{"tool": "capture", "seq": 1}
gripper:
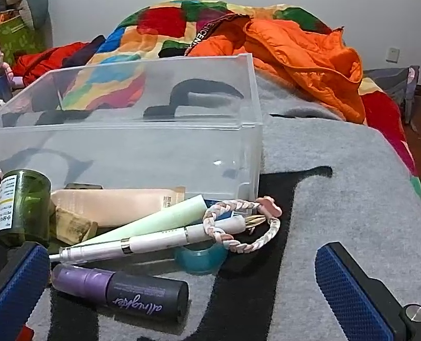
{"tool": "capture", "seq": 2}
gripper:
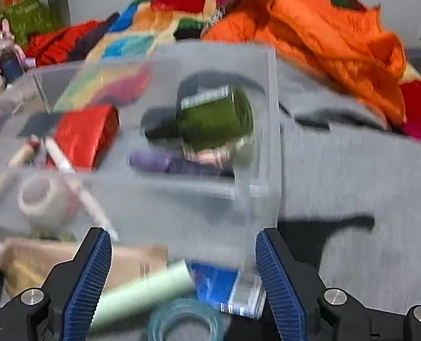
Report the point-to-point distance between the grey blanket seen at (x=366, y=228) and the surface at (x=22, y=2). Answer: 188.6cm
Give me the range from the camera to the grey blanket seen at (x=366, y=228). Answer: 18.5cm
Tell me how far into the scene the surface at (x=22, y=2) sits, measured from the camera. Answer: 134.1cm
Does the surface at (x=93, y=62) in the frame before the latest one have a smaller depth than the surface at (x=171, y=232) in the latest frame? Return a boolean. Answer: false
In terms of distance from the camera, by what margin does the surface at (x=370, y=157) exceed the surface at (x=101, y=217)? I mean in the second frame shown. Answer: 6.7cm
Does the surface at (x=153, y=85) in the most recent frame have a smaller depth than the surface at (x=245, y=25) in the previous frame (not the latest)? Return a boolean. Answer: true
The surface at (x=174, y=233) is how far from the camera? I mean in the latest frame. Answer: 16.9cm
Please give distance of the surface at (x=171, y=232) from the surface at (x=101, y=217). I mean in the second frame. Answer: 4.2cm
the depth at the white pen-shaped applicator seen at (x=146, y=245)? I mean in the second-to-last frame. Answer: 19.2cm
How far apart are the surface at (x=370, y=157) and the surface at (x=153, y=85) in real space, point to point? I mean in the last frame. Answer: 20.3cm
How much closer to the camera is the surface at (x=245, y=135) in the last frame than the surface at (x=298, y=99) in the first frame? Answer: 27.5cm
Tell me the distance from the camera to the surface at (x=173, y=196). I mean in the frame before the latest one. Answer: 23.1cm
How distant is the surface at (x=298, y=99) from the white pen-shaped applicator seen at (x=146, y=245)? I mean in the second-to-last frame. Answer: 41.9cm
